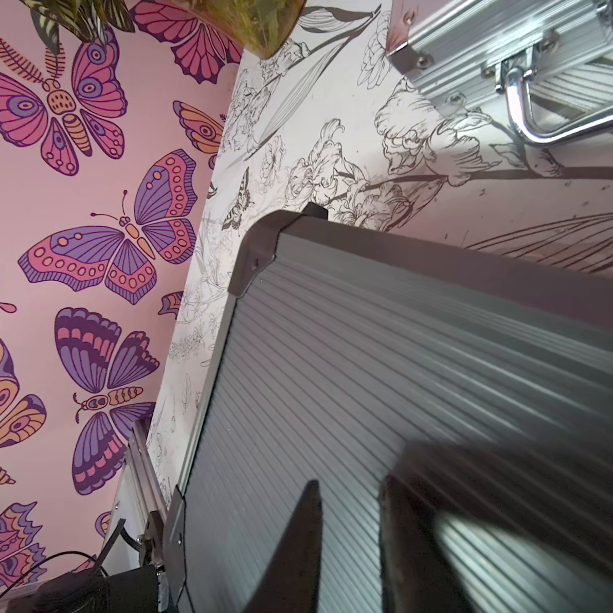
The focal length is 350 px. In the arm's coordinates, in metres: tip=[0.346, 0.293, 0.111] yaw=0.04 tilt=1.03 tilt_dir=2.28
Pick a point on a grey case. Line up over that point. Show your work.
Grey case: pixel (608, 429)
Spot straight below the gripper: (371, 495)
Offset right in the image ~ 0.059 m
Offset up in the image ~ 0.020 m
Image right, in the arm's axes = (cos(yaw), sin(yaw)) = (cos(0.04), sin(0.04)) = (0.999, 0.040)
Image up, in the arm's axes = (-sin(yaw), cos(yaw)) = (-0.040, 0.999)
Move = offset right * image right + offset up * image up = 0.059 * (0.999, 0.040) + 0.020 * (-0.040, 0.999) = (0.058, 0.022) m
Goal = tip + move = (0.346, 0.293) + (0.058, 0.022) = (0.404, 0.315) m
Distance to move = sqrt(0.058**2 + 0.022**2) = 0.062 m
Lined up before the move (within 0.02 m)? 0.062 >= 0.02, so no
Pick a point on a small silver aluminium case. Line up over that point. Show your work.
Small silver aluminium case: pixel (470, 50)
Spot straight below the gripper: (371, 495)
Offset right in the image ~ 0.019 m
Offset up in the image ~ 0.182 m
Image right, in the arm's axes = (cos(yaw), sin(yaw)) = (cos(0.04), sin(0.04)) = (0.999, 0.040)
Image up, in the arm's axes = (-sin(yaw), cos(yaw)) = (-0.040, 0.999)
Move = offset right * image right + offset up * image up = 0.019 * (0.999, 0.040) + 0.182 * (-0.040, 0.999) = (0.012, 0.183) m
Goal = tip + move = (0.346, 0.293) + (0.012, 0.183) = (0.358, 0.476) m
Distance to move = sqrt(0.012**2 + 0.183**2) = 0.183 m
Lined up before the move (within 0.02 m)? 0.183 >= 0.02, so no
